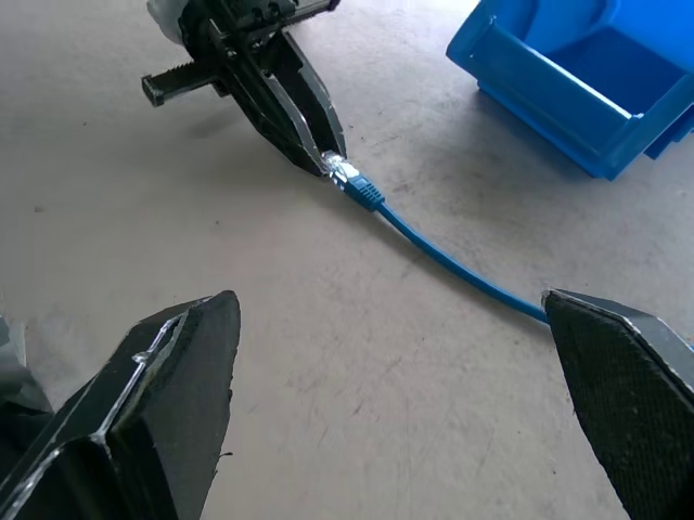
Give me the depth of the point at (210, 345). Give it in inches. 3.2 inches
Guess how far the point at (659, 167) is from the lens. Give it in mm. 247 millimetres
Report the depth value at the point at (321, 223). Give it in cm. 21.1 centimetres
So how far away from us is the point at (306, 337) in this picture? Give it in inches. 7.1 inches
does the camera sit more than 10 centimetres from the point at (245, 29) yes
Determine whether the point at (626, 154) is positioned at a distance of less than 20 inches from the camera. yes
